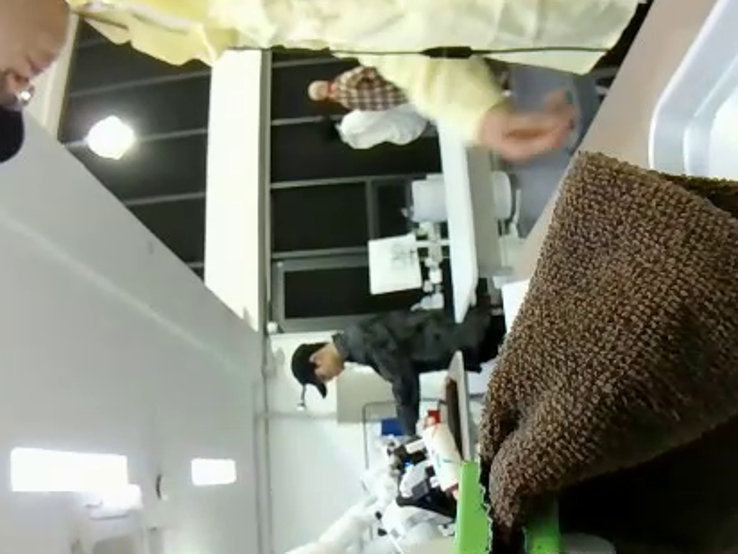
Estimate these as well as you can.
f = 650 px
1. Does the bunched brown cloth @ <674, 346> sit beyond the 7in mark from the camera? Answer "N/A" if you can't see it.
no
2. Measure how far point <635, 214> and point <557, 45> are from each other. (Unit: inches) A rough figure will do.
26in
